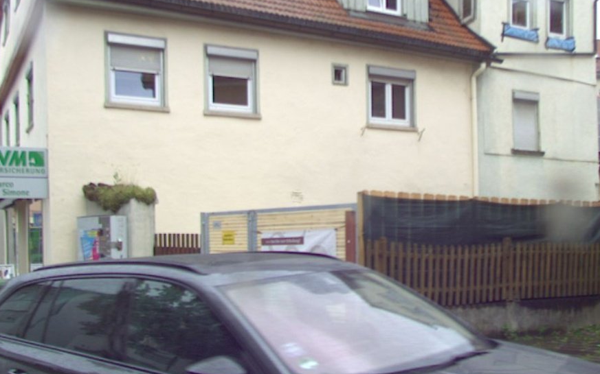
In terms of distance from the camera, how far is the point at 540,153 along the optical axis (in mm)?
17040

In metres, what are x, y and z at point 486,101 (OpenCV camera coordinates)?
(4.47, -1.97, 16.47)

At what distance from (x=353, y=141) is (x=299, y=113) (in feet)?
4.55

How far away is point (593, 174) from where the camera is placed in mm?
18016

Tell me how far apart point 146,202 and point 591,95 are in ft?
41.2

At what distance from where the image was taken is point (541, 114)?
17.3 metres

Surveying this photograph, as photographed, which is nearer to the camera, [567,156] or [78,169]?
[78,169]

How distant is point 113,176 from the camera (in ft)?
40.7

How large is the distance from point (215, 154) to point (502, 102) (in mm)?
7515

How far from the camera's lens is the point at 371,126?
14902 mm

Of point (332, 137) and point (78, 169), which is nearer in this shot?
point (78, 169)

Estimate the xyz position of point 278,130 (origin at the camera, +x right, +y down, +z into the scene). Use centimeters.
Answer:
(-43, -110, 1394)

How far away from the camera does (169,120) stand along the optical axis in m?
12.9

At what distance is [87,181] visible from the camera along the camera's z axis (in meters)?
12.2

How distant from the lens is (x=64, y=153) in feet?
39.6

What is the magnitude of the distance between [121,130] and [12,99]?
7.26 m

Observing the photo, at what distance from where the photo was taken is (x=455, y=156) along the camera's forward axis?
627 inches

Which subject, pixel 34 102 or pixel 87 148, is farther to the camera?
pixel 34 102

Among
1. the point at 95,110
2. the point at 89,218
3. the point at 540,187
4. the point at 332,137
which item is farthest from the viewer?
the point at 540,187

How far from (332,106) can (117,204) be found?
516 cm

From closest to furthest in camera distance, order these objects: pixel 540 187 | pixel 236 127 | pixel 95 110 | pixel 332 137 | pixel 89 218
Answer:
pixel 89 218, pixel 95 110, pixel 236 127, pixel 332 137, pixel 540 187

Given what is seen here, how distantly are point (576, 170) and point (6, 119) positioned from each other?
15720 millimetres

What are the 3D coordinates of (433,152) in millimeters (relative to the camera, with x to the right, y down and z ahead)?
(3033, -746, 15625)
